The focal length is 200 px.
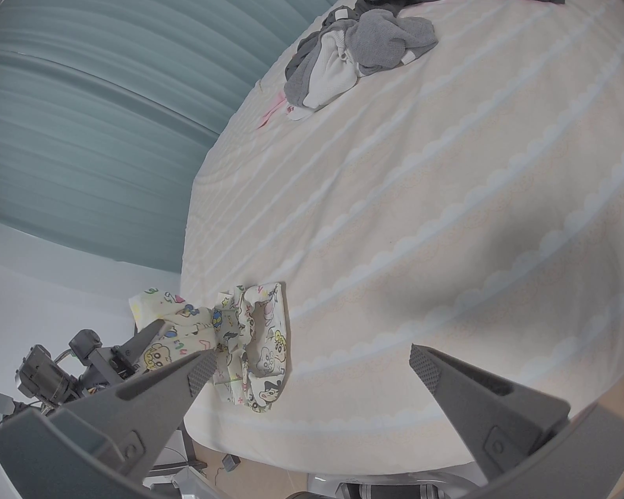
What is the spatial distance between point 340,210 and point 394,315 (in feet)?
0.49

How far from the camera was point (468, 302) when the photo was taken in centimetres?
14.3

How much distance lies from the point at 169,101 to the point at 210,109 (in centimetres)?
28.7

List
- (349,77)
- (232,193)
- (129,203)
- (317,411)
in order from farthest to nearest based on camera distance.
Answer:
(129,203)
(232,193)
(349,77)
(317,411)

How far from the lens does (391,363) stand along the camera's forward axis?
0.17 meters

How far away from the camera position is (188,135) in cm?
117.4

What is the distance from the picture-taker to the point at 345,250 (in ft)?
0.81

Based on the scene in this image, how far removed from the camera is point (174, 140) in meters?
1.16

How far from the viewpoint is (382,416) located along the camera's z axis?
0.16 metres

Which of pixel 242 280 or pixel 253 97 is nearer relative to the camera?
pixel 242 280

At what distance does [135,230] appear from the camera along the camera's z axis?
1.52 meters

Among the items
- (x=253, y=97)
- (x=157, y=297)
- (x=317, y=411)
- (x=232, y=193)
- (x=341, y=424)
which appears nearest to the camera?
(x=341, y=424)

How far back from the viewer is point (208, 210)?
28.55 inches

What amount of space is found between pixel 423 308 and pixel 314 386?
6.26 inches

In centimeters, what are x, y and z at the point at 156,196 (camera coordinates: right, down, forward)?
(-130.3, -44.8, 141.3)

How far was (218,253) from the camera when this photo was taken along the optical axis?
534mm

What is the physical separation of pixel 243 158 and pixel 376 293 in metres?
0.59

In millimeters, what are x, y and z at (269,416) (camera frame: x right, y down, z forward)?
(-65, 257, 253)

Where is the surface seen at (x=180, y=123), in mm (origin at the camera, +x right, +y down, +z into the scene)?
(-892, -864, 1089)

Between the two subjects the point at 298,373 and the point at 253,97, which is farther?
the point at 253,97

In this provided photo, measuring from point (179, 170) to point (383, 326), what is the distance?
1.74 metres

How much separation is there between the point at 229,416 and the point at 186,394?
40.2 centimetres
